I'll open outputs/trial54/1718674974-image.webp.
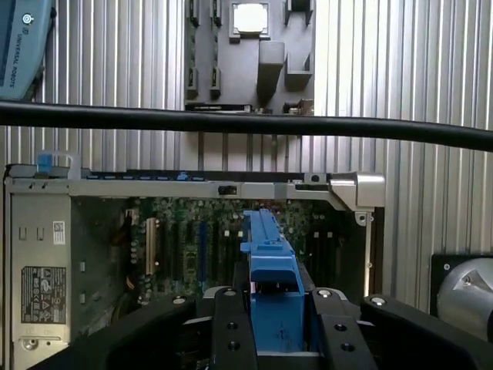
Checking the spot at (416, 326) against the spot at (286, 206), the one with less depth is the spot at (416, 326).
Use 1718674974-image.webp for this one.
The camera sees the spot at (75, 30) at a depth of 49 cm.
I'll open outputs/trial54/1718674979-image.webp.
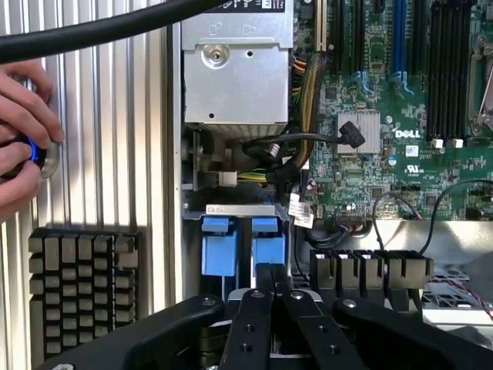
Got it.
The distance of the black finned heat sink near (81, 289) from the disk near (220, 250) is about 22 cm.
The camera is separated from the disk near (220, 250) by 20 cm.
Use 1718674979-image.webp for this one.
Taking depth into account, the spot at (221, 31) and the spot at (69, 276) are 31 cm apart.
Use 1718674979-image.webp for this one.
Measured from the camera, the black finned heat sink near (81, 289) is 33 cm away.
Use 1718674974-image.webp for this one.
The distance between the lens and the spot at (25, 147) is 49 cm.
